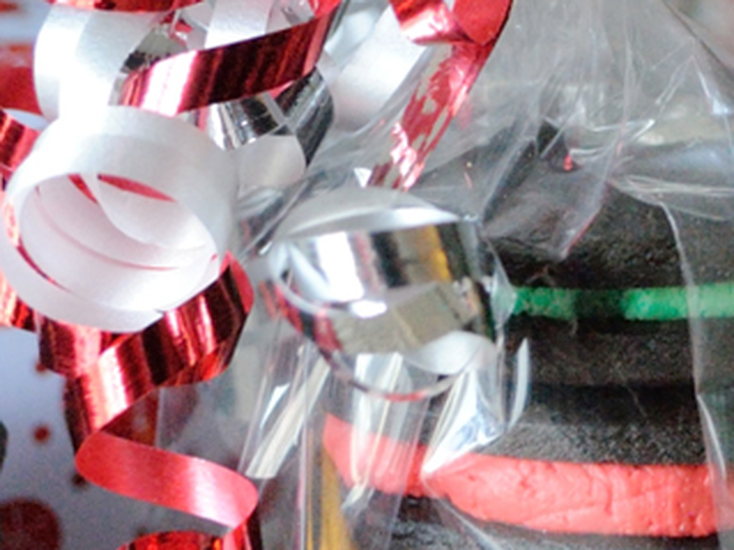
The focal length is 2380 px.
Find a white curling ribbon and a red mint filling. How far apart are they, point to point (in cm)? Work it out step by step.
White curling ribbon: pixel (116, 222), depth ~ 24.3 cm
Red mint filling: pixel (583, 486), depth ~ 24.6 cm
Gap in the image plane ~ 5.5 cm
Depth gap = 24.6 - 24.3 = 0.3 cm
Total distance = sqrt(gap in the image plane**2 + depth gap**2) = sqrt(5.5**2 + 0.3**2) = 5.5 cm
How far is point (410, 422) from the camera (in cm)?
24.7
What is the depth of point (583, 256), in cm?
24.4
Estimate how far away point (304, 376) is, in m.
0.26
